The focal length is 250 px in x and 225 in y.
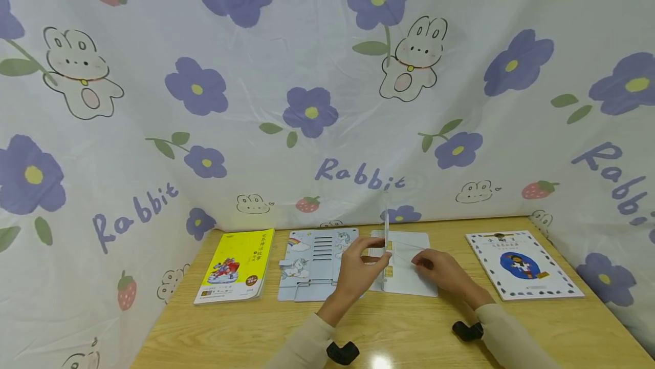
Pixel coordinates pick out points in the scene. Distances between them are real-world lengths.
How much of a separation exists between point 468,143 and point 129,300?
82.9 cm

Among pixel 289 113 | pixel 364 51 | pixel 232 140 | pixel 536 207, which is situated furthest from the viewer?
pixel 536 207

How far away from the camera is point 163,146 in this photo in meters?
0.591

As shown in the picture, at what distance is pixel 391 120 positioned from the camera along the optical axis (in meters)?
0.547

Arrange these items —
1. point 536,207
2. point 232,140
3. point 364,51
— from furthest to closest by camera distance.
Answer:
1. point 536,207
2. point 232,140
3. point 364,51

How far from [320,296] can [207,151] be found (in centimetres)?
46.9

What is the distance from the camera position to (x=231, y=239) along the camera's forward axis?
774 millimetres

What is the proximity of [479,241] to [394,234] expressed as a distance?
22.6 centimetres

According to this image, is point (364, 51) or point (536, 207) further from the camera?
point (536, 207)

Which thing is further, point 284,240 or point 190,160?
point 284,240

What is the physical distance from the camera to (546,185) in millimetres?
648

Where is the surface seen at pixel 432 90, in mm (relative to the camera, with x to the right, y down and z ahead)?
(193, -209, 503)

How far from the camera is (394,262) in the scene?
654mm

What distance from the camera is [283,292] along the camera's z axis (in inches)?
24.19

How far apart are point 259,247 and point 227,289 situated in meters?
0.145

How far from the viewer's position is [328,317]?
429 mm

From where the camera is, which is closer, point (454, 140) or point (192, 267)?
point (454, 140)

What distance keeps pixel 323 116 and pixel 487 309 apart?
0.519 metres

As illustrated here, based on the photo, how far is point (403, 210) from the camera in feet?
2.404

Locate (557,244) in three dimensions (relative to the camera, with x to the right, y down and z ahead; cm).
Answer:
(57.8, 17.3, 65.3)

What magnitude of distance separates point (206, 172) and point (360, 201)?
416 mm

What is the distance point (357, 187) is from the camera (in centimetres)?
67.2

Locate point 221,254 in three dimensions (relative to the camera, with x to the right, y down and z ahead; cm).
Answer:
(-33.0, 22.4, 72.7)
